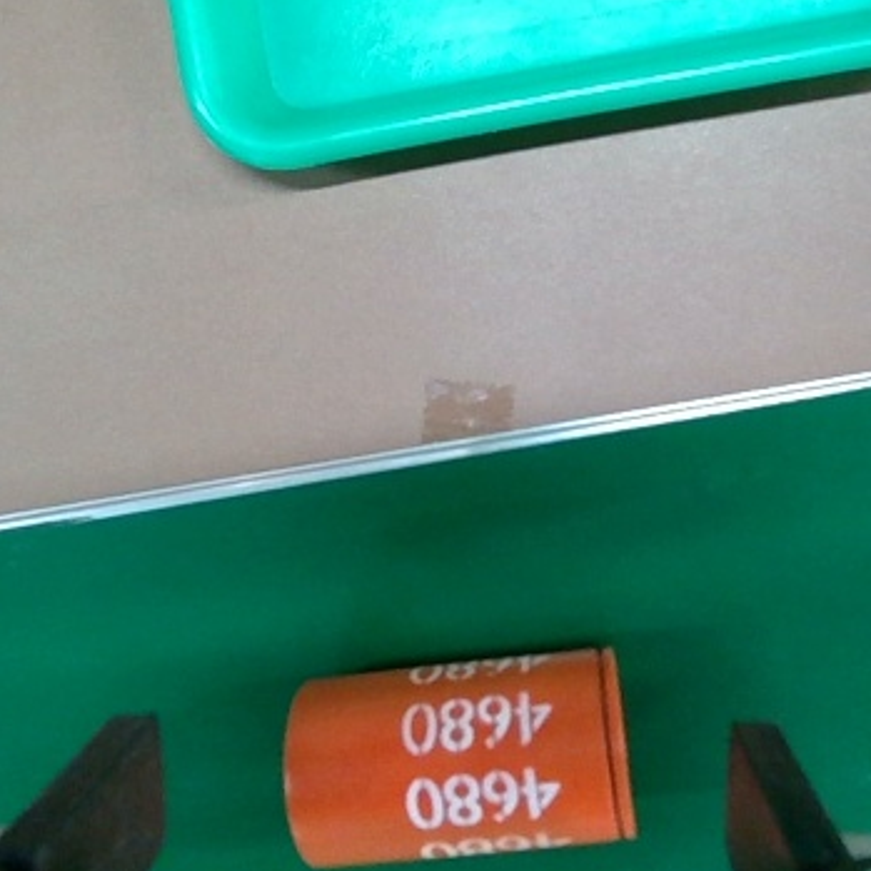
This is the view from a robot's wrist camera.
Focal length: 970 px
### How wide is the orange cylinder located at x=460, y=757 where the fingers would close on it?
4.3 centimeters

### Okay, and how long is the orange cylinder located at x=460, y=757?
8.0 centimeters

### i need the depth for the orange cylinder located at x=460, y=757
22.1 centimeters

